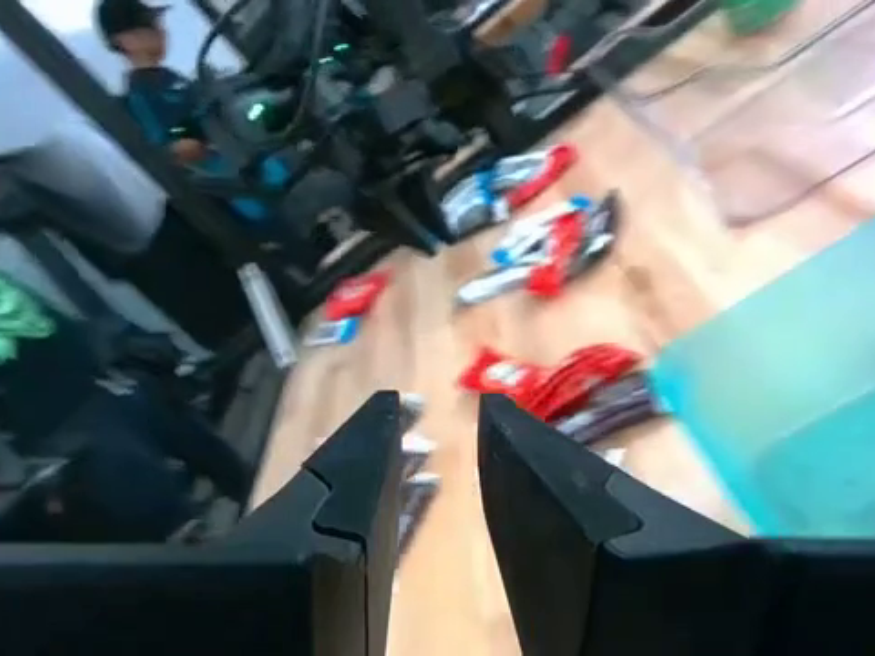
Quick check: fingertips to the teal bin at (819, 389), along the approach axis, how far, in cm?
12.0 centimetres

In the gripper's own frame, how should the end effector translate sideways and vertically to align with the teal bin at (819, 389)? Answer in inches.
6.4 inches to the right, 2.1 inches down

